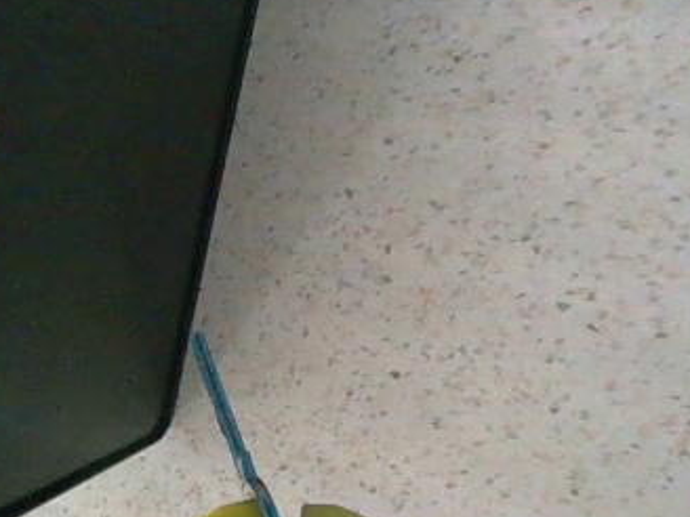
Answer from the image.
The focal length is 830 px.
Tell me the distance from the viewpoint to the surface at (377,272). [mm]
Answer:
325 mm
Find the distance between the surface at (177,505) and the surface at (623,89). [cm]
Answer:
26.7 cm
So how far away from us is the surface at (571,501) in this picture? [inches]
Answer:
11.0 in
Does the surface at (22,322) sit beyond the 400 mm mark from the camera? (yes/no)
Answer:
No
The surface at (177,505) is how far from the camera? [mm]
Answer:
387 mm
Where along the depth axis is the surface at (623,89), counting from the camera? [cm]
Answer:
27.2 cm
